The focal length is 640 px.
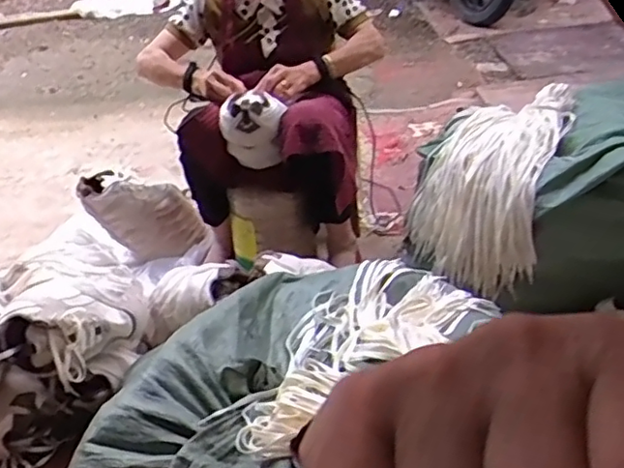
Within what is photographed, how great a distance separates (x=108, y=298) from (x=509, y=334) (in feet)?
3.513

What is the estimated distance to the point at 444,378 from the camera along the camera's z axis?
0.130 metres

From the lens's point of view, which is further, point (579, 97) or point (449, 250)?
point (579, 97)

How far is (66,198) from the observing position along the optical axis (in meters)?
2.074

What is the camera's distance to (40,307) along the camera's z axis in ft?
3.401

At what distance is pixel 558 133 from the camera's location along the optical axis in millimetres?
1398

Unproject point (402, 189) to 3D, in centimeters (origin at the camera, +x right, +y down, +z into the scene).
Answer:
(30.7, -15.2, 214.2)

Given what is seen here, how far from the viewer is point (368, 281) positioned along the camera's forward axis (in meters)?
1.012

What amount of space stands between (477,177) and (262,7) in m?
0.767

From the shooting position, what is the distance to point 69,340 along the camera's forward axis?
1.056 metres

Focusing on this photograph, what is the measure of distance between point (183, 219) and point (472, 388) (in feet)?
5.617

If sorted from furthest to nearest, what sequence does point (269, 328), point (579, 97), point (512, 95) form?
1. point (512, 95)
2. point (579, 97)
3. point (269, 328)

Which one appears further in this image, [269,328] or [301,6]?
[301,6]

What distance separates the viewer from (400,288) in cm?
98.2

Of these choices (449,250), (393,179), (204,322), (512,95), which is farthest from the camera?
(512,95)

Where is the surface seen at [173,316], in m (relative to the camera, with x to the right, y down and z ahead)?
(-0.274, 0.164, 1.256)

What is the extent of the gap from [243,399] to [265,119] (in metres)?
0.683

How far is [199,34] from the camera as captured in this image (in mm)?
1736

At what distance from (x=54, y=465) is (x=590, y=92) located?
1.454m

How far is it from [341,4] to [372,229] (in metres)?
0.640

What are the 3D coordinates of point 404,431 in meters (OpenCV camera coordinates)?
(0.018, 0.039, 0.124)

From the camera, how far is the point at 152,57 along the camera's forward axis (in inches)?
64.11

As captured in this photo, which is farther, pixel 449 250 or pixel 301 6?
pixel 301 6
